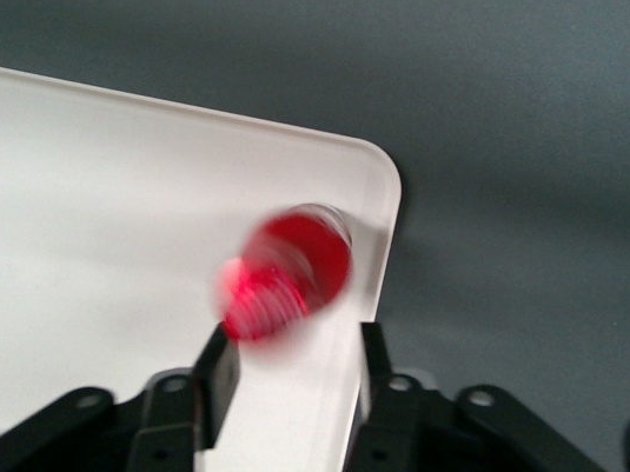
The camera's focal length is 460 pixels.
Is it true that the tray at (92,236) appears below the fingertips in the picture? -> No
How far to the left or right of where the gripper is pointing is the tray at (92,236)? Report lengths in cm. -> Left: 15.2 cm
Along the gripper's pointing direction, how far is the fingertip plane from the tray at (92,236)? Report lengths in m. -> Approximately 0.164 m
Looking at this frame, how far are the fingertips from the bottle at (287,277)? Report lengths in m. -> Approximately 0.031 m
